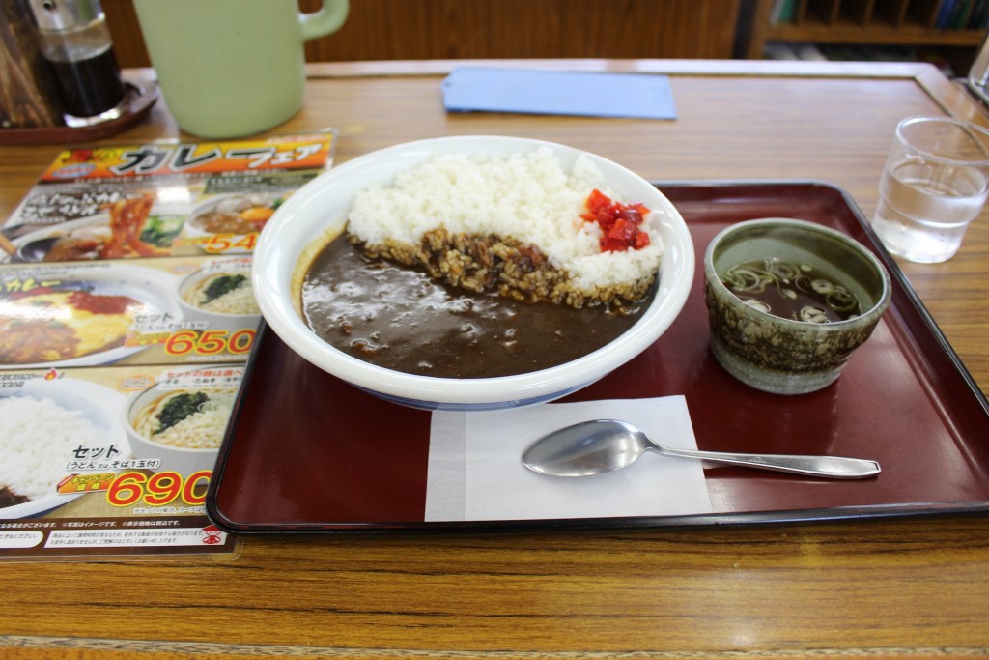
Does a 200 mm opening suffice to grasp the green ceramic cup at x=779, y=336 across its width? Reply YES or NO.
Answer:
YES.
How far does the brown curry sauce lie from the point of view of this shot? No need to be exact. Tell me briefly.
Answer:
Maybe 506 mm.
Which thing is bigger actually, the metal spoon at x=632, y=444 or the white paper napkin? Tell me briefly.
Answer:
The metal spoon wins.
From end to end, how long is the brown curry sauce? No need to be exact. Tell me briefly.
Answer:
I'd guess 188 mm.
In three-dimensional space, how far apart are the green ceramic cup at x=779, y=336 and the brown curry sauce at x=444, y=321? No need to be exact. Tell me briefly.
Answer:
That's roughly 187 mm.
